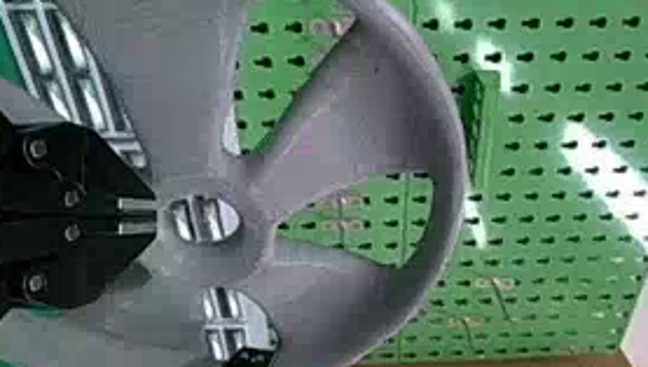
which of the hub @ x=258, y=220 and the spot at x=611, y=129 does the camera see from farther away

spot at x=611, y=129

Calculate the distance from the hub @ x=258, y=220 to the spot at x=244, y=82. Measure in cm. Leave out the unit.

56.6

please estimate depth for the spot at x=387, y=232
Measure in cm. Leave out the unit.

92.5

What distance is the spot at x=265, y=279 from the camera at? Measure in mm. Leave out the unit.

304

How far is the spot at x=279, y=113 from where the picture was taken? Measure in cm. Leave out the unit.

81.7

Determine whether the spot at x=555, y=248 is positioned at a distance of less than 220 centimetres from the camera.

Yes

